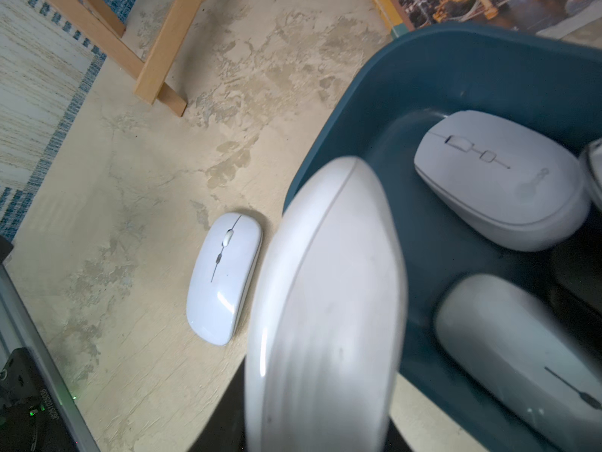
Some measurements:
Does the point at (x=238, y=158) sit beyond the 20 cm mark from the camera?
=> Yes
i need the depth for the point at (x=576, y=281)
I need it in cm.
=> Approx. 12.8 cm
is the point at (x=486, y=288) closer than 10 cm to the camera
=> No
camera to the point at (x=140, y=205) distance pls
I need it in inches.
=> Approx. 12.2 in
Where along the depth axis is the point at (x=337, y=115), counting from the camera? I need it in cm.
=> Approx. 16.3 cm
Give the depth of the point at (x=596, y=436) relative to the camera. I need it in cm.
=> Approx. 12.4 cm
